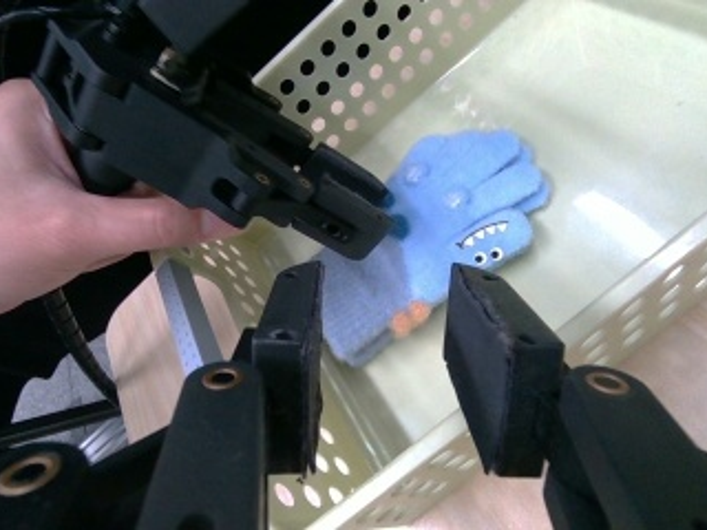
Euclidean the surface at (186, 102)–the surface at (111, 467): 12.4 centimeters
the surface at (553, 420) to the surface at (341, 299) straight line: 16.6 centimeters
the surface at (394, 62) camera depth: 28.2 centimeters
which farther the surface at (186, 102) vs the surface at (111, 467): The surface at (186, 102)
